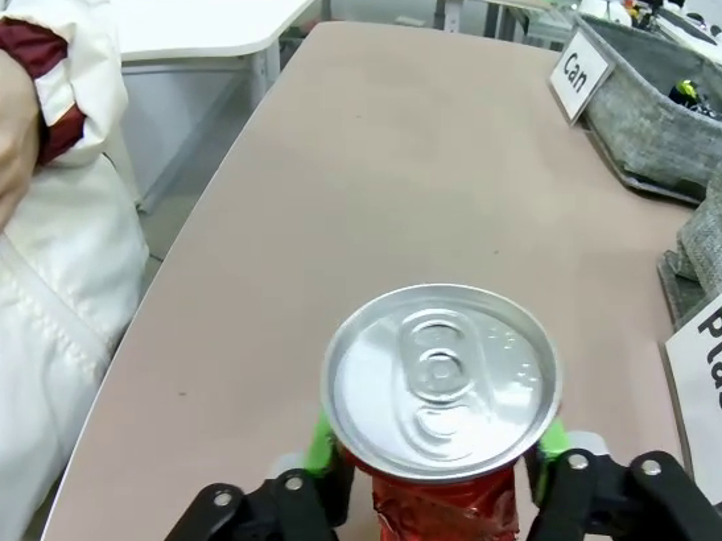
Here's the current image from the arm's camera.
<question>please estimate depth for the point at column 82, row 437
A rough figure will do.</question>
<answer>Depth: 20 centimetres.</answer>
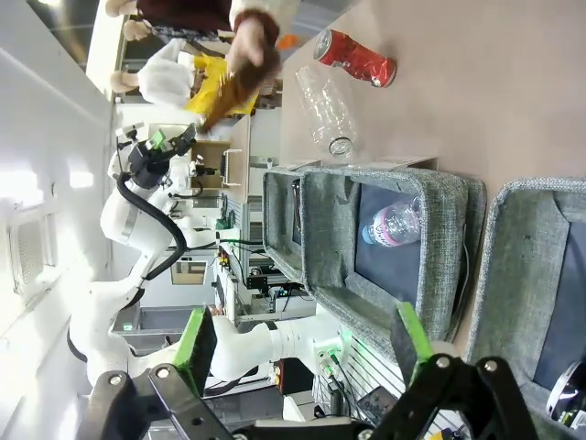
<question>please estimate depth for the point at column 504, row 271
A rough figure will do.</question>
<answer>Depth: 25 centimetres.</answer>
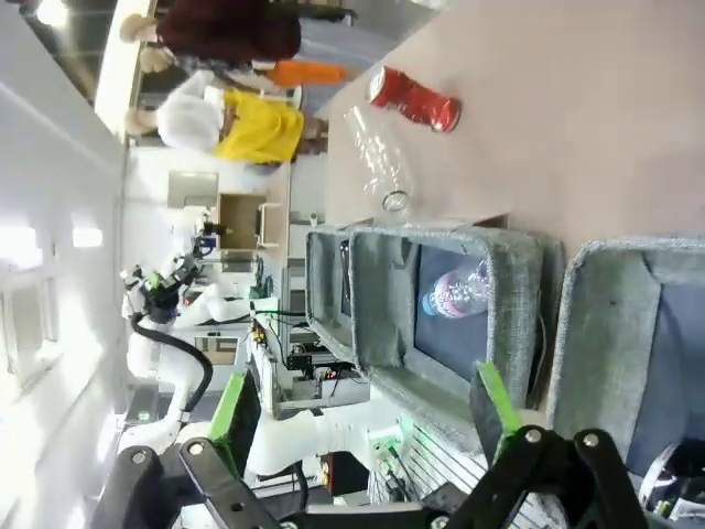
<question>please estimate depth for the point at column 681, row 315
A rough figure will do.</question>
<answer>Depth: 22 centimetres.</answer>
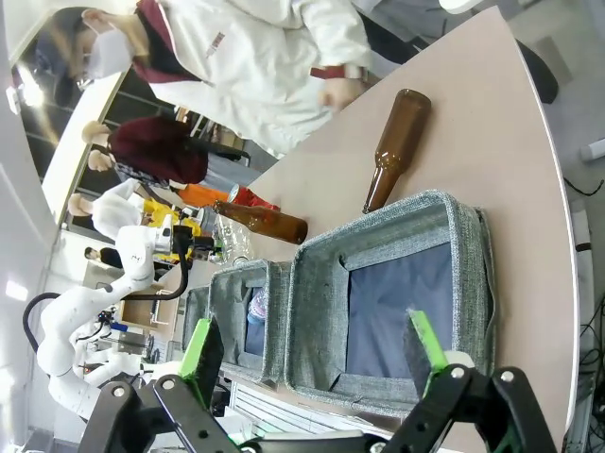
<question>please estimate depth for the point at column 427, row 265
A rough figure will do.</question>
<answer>Depth: 41 centimetres.</answer>
